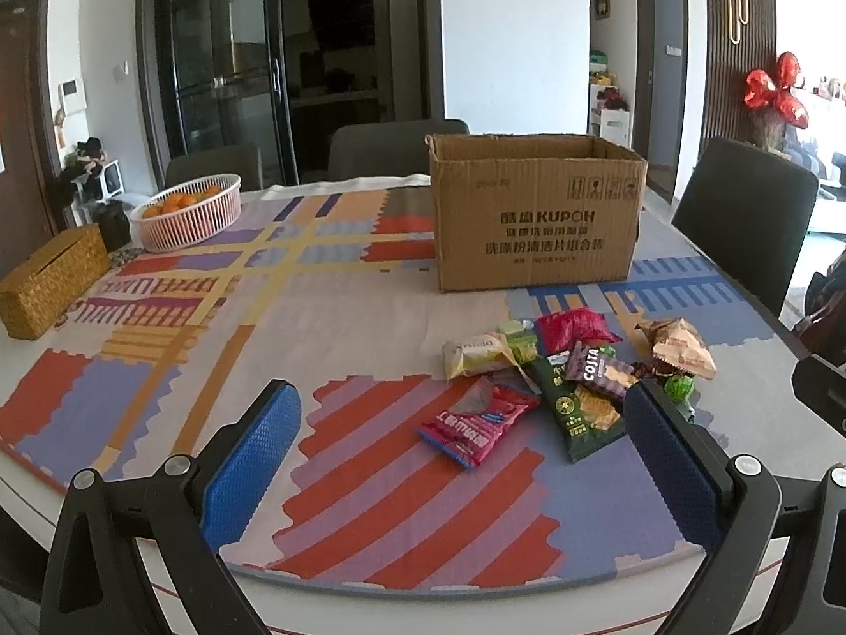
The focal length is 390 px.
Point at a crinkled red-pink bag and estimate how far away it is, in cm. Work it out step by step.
Location: (572, 329)
Opposite edges: (538, 336), (607, 323)
Apparent size = √((607 - 538)² + (336 - 323)²) = 70 px
Actual size ≈ 6.6 cm
Depth = focal length × actual size / apparent size = 390 × 6.6 / 70 = 36.8 cm
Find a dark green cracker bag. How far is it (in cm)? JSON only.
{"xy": [578, 406], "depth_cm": 26.9}
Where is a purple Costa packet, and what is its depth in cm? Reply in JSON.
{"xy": [601, 372], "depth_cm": 28.2}
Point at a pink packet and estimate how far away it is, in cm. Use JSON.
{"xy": [480, 425], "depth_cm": 26.3}
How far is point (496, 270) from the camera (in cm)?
42.8
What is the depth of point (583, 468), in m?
0.241
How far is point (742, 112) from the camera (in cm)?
207.9
